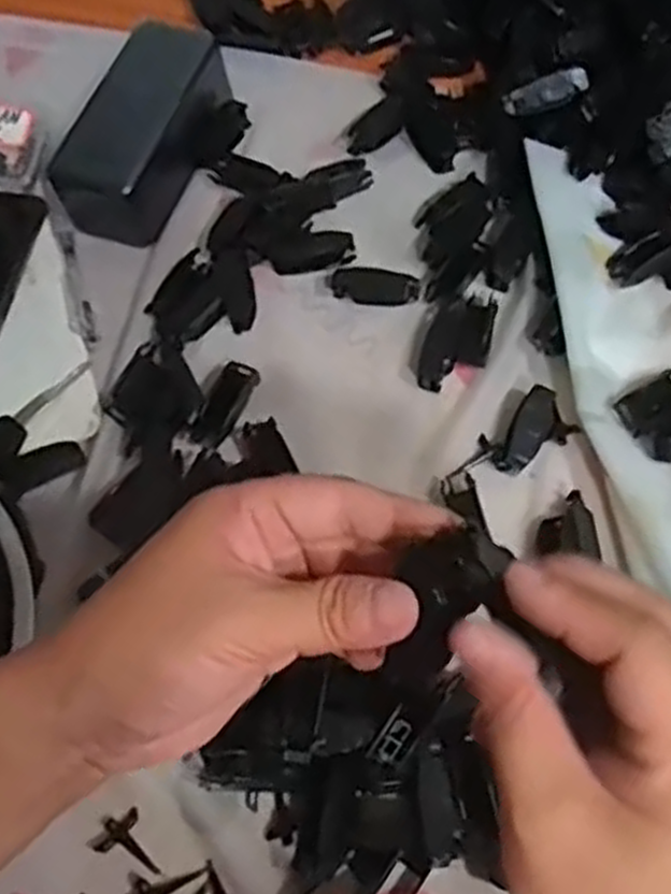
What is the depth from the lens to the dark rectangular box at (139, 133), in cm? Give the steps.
Opposite edges: (199, 30), (88, 234)
Physical span across the line of sight ≈ 13.9 cm
Span in the image = sqrt((199 - 88)^2 + (234 - 30)^2) = 232 px
Focal length ≈ 850 px
Distance from the camera = focal length * physical span / span in the image = 850 * 13.9 / 232 = 50.9 cm
